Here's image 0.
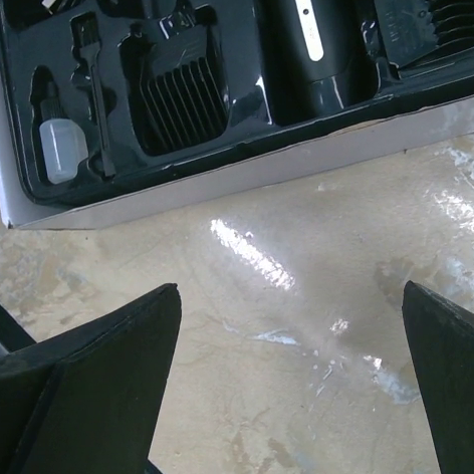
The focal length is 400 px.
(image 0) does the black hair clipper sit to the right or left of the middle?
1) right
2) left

1

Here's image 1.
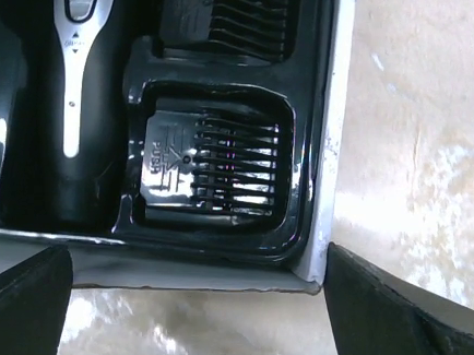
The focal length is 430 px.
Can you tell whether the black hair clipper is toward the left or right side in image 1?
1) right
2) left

2

